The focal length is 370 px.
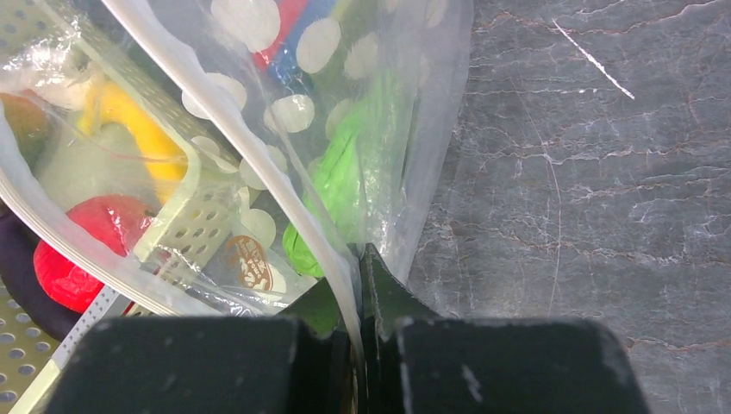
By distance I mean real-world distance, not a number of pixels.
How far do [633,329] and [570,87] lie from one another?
145 mm

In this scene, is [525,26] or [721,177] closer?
[721,177]

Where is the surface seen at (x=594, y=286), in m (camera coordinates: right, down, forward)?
(0.133, 0.045, 0.213)

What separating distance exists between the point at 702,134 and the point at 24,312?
1.518 feet

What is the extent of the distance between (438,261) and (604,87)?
145 mm

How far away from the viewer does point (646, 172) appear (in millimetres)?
211

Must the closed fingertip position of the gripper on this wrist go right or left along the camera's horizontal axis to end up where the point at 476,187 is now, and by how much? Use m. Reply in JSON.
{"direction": "right", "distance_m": 0.073}

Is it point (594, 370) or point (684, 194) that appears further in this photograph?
point (684, 194)

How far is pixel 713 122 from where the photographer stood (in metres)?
0.205

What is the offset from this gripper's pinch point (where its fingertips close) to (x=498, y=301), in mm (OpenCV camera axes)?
(84, 40, 76)

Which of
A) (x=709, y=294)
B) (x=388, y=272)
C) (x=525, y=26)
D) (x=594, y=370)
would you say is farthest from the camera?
(x=525, y=26)

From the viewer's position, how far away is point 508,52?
23.9cm

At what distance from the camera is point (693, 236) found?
0.202 meters

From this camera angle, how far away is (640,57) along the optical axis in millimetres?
218

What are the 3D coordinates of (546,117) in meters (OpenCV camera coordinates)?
(0.113, -0.056, 0.229)

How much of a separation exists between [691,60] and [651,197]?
81mm

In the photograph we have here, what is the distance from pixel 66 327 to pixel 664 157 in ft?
1.271

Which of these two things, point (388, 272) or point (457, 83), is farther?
point (457, 83)

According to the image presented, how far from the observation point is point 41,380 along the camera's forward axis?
206mm

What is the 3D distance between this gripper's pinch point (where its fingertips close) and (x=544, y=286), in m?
0.133

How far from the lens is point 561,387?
3.0 cm

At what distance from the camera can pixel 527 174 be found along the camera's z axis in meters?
0.228

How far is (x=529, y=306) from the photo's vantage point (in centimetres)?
22.1

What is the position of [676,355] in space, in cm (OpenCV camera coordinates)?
(16.8, 7.9, 19.9)

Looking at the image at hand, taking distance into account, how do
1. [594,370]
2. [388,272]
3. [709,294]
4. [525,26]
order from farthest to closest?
[525,26]
[709,294]
[388,272]
[594,370]

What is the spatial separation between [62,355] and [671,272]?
33.9 centimetres

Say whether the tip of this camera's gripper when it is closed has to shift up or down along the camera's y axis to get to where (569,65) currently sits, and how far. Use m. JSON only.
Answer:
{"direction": "up", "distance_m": 0.105}
